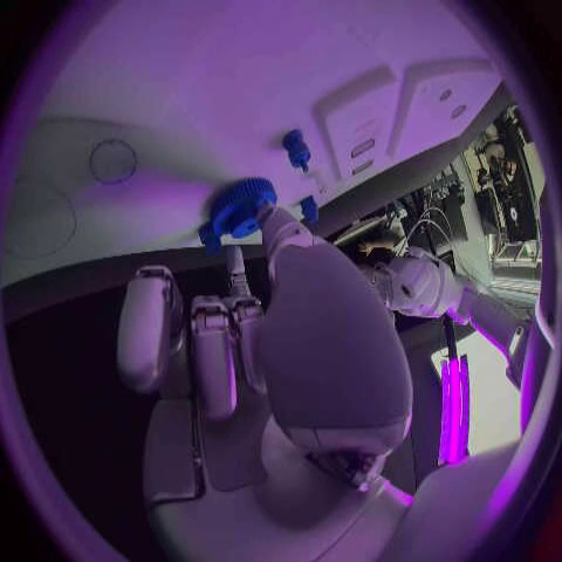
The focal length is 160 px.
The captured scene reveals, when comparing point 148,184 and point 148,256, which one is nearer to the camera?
point 148,184

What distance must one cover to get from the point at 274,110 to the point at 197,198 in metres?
0.07

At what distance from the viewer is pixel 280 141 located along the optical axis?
85 mm

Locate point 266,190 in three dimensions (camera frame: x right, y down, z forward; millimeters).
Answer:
(-8, -56, 114)

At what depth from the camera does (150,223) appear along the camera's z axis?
3.56 inches

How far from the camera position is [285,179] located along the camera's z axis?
0.423ft

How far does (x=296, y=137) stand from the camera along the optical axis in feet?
0.27

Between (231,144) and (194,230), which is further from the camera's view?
(194,230)

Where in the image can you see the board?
(293, 72)

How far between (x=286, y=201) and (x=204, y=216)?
9.3 centimetres

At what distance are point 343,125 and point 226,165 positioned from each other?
78 millimetres

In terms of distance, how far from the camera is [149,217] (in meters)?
0.09

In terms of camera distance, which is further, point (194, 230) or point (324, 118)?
point (194, 230)

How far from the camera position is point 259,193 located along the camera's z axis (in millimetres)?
111

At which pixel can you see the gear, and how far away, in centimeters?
(240, 210), 11.9 centimeters

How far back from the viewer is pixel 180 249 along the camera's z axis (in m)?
0.16

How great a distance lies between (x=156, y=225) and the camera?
97 mm

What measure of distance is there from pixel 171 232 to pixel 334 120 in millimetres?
142

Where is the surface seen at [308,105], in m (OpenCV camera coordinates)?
(0.017, -0.077, 0.065)
